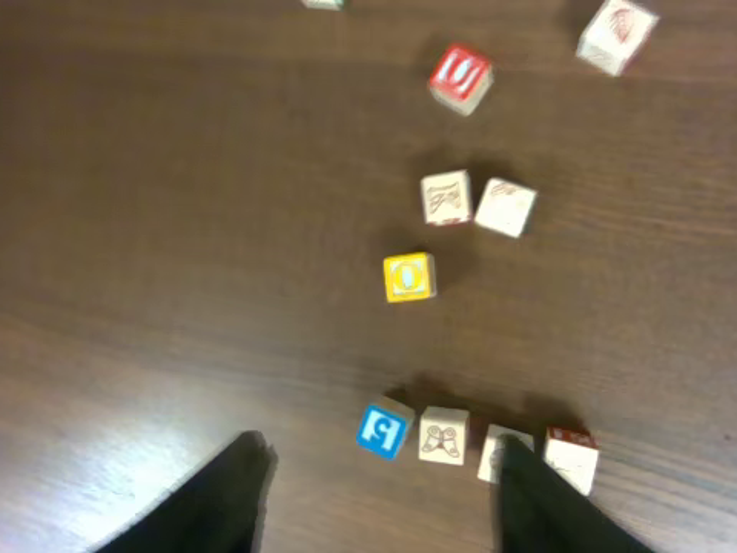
In this image, the depth of the pale block near (x=444, y=423) is roughly 33.1 centimetres.
Measured across, the yellow cube near (x=409, y=269) comes to 3.3 centimetres.
The breadth of the pale block near (x=444, y=423) is about 3.0 centimetres.
The z-distance from the camera to the yellow cube near (x=409, y=269) is 34.2 centimetres.
